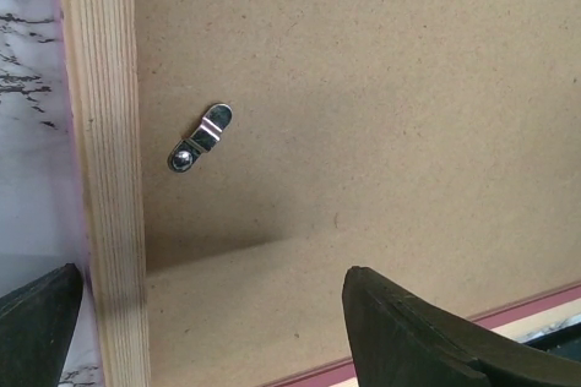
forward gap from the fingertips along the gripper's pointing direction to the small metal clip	3.0 centimetres
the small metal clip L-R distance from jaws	0.1 centimetres right
